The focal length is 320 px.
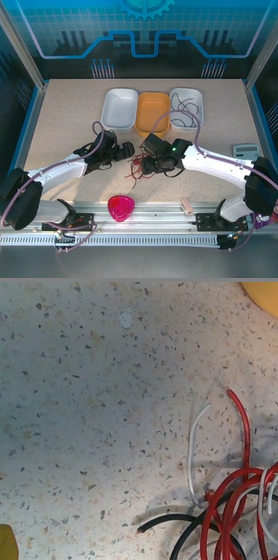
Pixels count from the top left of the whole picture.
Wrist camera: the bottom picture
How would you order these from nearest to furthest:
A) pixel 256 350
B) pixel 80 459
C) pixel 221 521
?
pixel 80 459 < pixel 221 521 < pixel 256 350

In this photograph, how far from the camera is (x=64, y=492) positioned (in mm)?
146

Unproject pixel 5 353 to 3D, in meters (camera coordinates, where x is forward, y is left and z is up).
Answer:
(0.139, 0.055, 0.028)

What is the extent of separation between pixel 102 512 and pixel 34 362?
74mm

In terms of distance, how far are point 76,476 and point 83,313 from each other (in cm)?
7.5

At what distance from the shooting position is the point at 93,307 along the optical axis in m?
0.154

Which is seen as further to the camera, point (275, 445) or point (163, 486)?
point (275, 445)

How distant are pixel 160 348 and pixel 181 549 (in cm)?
10.7

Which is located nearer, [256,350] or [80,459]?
[80,459]

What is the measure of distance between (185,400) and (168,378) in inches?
0.60

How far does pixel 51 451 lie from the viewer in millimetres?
145

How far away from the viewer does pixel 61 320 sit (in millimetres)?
148

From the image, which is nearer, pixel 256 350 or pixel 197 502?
pixel 197 502

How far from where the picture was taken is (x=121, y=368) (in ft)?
0.522

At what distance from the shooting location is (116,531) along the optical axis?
15.6 cm

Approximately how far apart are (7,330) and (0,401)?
3.0 centimetres

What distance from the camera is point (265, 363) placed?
197 millimetres

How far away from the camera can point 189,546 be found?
0.563ft

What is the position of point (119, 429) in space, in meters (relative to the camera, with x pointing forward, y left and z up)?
(0.158, 0.009, -0.004)

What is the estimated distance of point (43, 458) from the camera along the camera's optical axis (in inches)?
5.65

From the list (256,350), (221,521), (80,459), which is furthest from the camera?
(256,350)

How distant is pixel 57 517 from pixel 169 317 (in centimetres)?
11.3

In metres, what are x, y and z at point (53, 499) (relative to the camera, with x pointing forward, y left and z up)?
(0.145, 0.037, -0.034)
